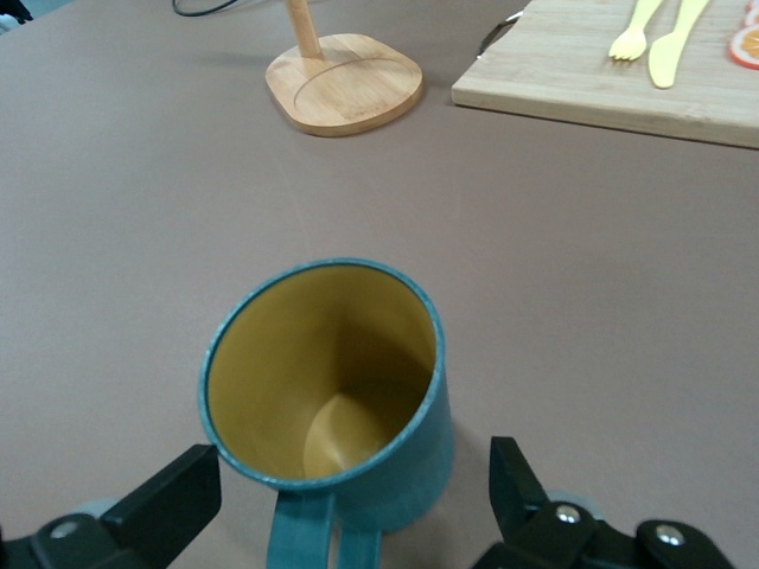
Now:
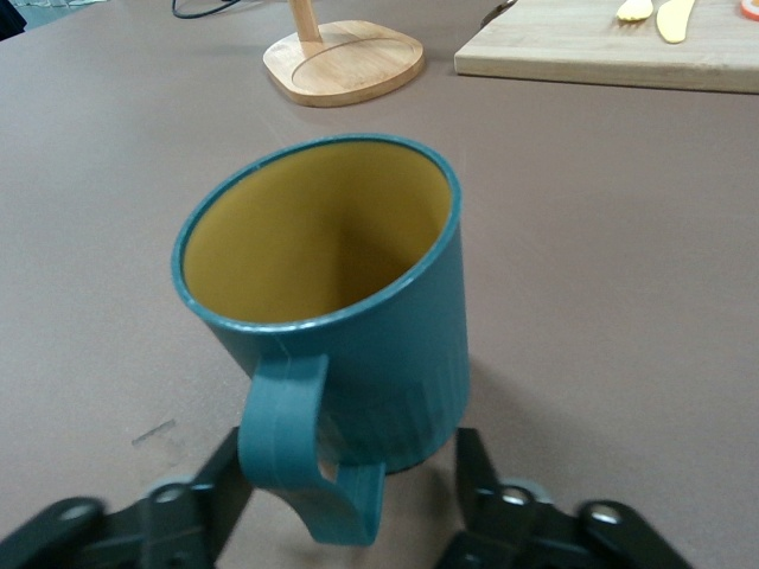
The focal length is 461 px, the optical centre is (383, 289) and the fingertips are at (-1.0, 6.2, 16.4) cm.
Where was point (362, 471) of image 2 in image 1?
[361, 538]
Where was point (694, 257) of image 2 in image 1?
[665, 327]
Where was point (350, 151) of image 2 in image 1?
[347, 271]
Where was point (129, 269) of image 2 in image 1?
[149, 314]
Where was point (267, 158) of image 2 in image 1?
[272, 280]
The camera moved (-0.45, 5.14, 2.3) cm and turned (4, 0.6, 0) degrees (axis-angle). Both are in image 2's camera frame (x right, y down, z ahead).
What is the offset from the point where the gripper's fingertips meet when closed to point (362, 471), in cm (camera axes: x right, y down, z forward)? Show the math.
Same point in image 1: (361, 538)
Lens distortion: small
With the camera's turn undone = (361, 538) rotated by (-4, -0.6, 0) degrees = (355, 581)
Disparity in y = 581 − 471 = 110 px
Pixels from centre = 581 − 289 = 292 px
Depth = (focal length × move down − pixels from centre × move ahead) / disparity = (461 × 5.14 − 292 × 2.3) / 110 = (2369.54 − 671.6) / 110 = 1697.94 / 110 = 15.4 cm
Right of the camera = (x − centre x) × depth / focal length = (362 − 383) × 15.4 / 461 = -0.7 cm
Down from the camera = (y − centre y) × depth / focal length = (471 − 289) × 15.4 / 461 = 6.1 cm
From the fingertips = (right, down, depth) − fingertips = (-0.7, 6.1, 15.4) − (-1.0, 6.2, 16.4) = (0.3, -0.1, -1.0) cm
Between the fingers? yes
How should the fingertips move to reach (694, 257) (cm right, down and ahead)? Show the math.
Same point in image 1: (665, 327)
Lens distortion: small
With the camera's turn undone = (665, 327) rotated by (-4, -0.6, 0) degrees = (661, 359)
Disparity in y = 359 − 257 = 102 px
Pixels from centre = 359 − 289 = 70 px
Depth = (focal length × move down − pixels from centre × move ahead) / disparity = (461 × 5.14 − 70 × 2.3) / 102 = (2369.54 − 161) / 102 = 2208.54 / 102 = 21.7 cm
Right of the camera ≈ 14.8 cm
Down from the camera ≈ -1.5 cm
From the fingertips = (right, down, depth) − fingertips = (14.8, -1.5, 21.7) − (-1.0, 6.2, 16.4) = (15.8, -7.7, 5.3) cm
Between the fingers? no
